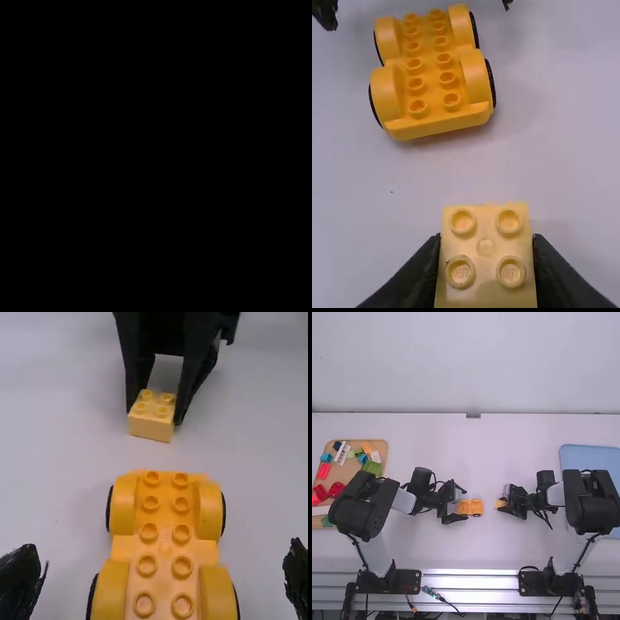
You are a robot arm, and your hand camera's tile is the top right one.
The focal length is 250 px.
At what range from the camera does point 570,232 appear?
4.02 inches

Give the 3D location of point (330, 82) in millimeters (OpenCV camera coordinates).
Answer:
(-91, -48, 177)

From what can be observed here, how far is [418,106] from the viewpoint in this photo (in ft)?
0.415

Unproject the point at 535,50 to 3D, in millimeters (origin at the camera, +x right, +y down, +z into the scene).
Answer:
(48, -71, 170)

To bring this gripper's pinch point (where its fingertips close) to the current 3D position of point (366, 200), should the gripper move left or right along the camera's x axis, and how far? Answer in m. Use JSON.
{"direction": "left", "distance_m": 0.056}

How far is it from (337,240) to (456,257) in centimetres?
6.2

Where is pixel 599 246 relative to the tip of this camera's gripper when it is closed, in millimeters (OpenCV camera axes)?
(46, 2, 3)

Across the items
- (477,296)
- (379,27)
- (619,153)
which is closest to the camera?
(477,296)

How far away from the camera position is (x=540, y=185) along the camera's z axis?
0.116 metres

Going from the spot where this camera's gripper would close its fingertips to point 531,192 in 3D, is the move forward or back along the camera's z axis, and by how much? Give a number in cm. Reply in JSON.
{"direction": "forward", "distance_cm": 2.0}

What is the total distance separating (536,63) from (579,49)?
34 millimetres

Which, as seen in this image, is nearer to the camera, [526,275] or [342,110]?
[526,275]

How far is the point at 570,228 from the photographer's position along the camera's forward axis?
10.3cm

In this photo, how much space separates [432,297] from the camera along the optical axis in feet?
0.262

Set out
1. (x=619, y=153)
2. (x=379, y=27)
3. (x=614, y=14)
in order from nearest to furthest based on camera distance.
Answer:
(x=619, y=153) < (x=379, y=27) < (x=614, y=14)

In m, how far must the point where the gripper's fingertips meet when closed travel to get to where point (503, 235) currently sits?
0.012

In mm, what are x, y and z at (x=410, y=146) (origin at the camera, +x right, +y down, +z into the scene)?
(-30, -4, 138)

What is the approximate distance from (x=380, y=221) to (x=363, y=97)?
8.5cm

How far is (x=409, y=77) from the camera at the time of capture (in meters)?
0.134

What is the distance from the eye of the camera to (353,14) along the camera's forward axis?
0.225m

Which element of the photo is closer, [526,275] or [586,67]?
[526,275]

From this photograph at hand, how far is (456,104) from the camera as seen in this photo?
118 millimetres

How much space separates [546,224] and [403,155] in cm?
8.0

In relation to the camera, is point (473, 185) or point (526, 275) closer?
point (526, 275)

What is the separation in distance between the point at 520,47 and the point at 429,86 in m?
0.081

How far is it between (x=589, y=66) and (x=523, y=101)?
2.06 inches

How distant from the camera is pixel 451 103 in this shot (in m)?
0.125
